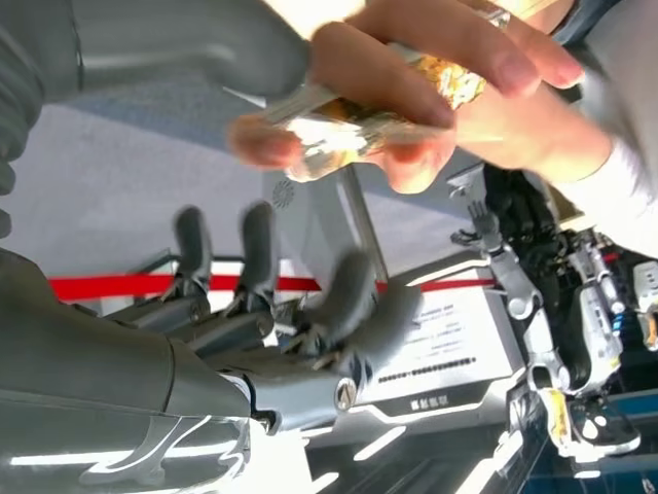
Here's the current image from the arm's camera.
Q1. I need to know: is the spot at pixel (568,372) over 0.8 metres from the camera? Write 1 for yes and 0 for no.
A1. 1

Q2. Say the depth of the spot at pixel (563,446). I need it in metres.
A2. 1.78 metres

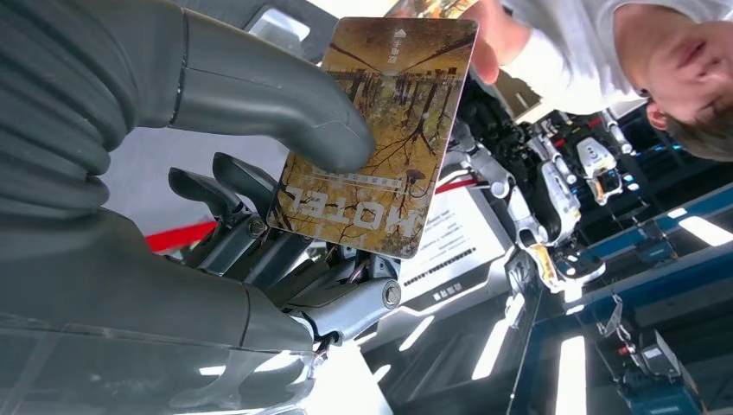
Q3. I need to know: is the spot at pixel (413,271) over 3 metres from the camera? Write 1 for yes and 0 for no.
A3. 1

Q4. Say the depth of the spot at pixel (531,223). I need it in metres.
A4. 1.75 metres

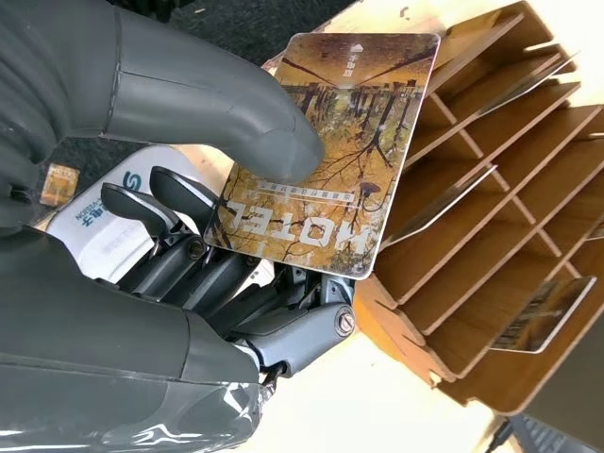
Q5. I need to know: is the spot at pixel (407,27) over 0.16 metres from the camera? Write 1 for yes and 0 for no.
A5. 1

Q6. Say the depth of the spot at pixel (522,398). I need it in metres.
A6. 0.21 metres

